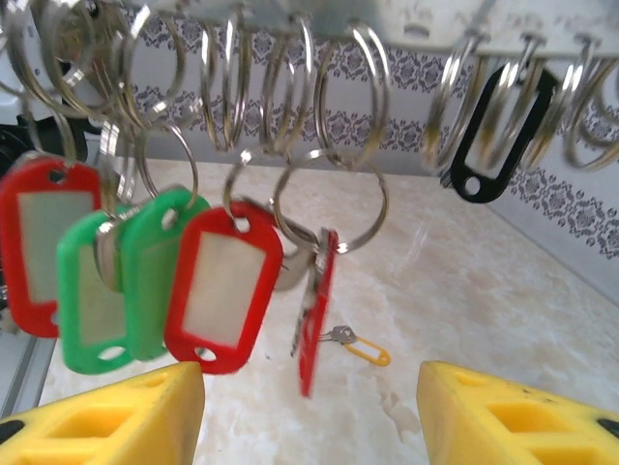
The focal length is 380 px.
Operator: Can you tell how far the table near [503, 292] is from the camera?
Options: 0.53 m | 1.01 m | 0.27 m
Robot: 0.53 m
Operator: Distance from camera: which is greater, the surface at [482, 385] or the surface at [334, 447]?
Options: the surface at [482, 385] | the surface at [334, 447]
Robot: the surface at [334, 447]
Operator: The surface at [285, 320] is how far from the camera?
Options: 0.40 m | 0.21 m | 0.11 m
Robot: 0.40 m
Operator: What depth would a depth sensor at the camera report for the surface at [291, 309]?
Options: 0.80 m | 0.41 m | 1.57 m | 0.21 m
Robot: 0.41 m
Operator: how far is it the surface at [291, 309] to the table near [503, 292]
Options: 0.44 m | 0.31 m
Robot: 0.31 m
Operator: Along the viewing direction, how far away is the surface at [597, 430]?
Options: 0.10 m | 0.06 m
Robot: 0.06 m
